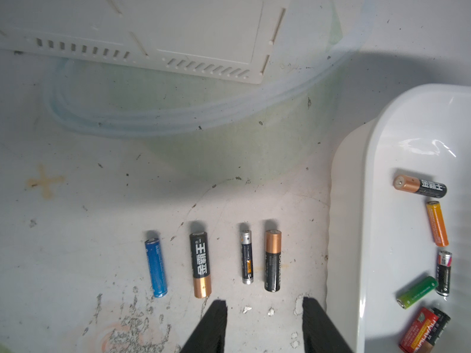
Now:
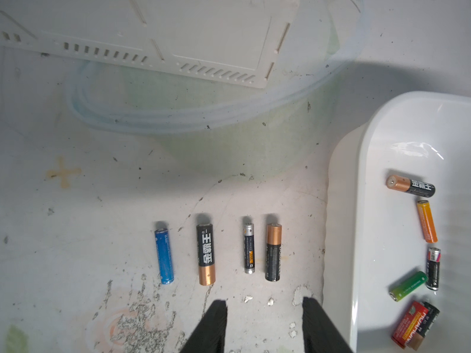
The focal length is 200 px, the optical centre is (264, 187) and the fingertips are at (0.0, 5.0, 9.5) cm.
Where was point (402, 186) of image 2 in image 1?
[411, 186]
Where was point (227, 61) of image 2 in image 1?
[217, 55]
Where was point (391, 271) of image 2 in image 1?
[398, 277]
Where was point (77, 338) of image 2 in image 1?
out of view
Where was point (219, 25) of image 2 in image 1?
[205, 14]
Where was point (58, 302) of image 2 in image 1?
[45, 318]
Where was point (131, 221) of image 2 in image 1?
[120, 231]
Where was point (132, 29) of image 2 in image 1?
[107, 21]
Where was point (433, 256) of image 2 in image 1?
[444, 260]
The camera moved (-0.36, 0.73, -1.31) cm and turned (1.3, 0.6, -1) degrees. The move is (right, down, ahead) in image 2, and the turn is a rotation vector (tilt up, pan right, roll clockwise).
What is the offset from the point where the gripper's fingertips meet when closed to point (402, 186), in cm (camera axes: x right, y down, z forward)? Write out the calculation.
Same point in image 1: (411, 186)
Lens distortion: small
With the camera's turn undone = (411, 186) rotated by (-1.3, -0.6, 1) degrees = (408, 193)
Parallax in y = 193 - 186 = 7 px, too small to triangulate
Depth ≈ 19.7 cm
Right of the camera = (x - centre x) * depth / focal length = (402 - 264) * 19.7 / 200 = 13.6 cm
Down from the camera = (y - centre y) * depth / focal length = (186 - 187) * 19.7 / 200 = -0.1 cm
Offset = (right, down, depth) - fingertips = (13.6, -0.1, 19.7) - (0.0, 5.0, 9.5) = (13.6, -5.1, 10.2) cm
Between the fingers? no
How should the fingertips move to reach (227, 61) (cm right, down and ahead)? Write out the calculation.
Same point in image 1: (217, 55)
Lens distortion: small
With the camera's turn undone = (217, 55) rotated by (-1.3, -0.6, 1) degrees = (218, 60)
Parallax in x = 218 - 227 = -9 px, too small to triangulate
Depth ≈ 14.6 cm
Right of the camera ≈ -2.8 cm
Down from the camera ≈ -8.7 cm
Offset = (right, down, depth) - fingertips = (-2.8, -8.7, 14.6) - (0.0, 5.0, 9.5) = (-2.8, -13.7, 5.1) cm
Between the fingers? no
